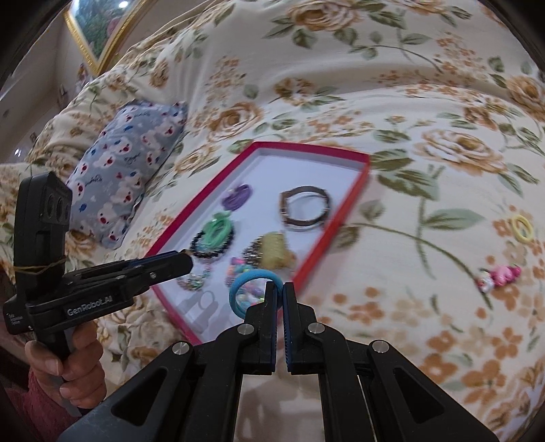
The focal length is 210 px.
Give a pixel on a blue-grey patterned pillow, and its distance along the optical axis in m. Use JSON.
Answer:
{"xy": [125, 169], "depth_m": 0.486}

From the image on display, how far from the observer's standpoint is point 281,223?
0.829 feet

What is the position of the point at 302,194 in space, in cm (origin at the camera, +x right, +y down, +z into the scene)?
(3.4, -5.1, 27.2)

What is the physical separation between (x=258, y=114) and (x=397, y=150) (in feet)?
1.255

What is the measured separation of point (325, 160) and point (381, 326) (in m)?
0.238

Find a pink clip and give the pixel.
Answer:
(501, 276)

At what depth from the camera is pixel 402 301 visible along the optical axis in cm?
14.7

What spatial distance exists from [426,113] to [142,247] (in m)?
0.648

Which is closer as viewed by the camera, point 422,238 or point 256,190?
point 422,238

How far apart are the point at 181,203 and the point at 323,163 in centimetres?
30.0

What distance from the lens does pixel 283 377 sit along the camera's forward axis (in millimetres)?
143

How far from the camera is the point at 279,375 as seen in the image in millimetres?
145

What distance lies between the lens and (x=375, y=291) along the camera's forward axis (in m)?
0.164

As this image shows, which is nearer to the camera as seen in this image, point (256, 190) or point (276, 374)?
point (276, 374)

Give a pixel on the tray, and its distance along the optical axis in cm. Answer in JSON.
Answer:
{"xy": [360, 185], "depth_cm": 23.2}

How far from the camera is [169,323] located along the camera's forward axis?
0.211 m

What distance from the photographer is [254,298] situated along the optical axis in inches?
7.84

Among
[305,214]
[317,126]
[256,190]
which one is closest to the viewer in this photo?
[305,214]

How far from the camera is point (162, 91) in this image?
595 millimetres

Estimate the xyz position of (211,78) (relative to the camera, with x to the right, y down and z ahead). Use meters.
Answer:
(-0.196, -0.471, 0.484)

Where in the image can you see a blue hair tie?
(238, 284)

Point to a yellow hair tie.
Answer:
(522,227)
